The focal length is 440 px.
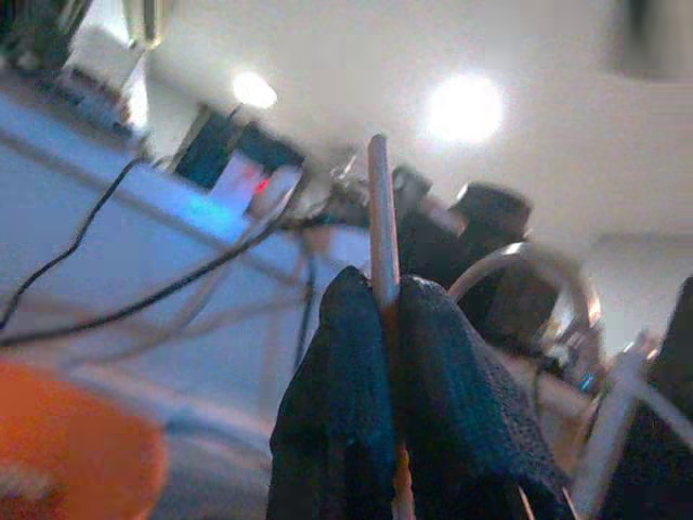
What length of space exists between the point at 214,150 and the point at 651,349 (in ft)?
2.09

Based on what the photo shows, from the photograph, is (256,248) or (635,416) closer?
(256,248)

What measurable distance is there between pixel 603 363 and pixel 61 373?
18.60 inches

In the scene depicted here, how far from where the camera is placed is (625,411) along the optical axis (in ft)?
1.91

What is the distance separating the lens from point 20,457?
277 mm

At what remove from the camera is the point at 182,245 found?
434 millimetres

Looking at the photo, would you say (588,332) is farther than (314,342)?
Yes

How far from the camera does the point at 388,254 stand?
0.316 ft

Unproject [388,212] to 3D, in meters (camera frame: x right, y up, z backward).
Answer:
(0.009, 0.013, -0.106)

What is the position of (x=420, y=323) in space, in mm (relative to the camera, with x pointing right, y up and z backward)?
(12, -10, -74)

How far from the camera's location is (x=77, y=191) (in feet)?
1.28

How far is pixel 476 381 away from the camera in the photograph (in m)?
0.06

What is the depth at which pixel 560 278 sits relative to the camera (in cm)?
39.2

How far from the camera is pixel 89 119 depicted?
35.0cm

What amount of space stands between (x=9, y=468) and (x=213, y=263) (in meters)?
0.19

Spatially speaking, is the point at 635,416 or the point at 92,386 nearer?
the point at 92,386

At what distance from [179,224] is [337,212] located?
0.572 ft

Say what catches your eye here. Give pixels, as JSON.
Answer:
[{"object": "slender utensil", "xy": [382, 216]}]
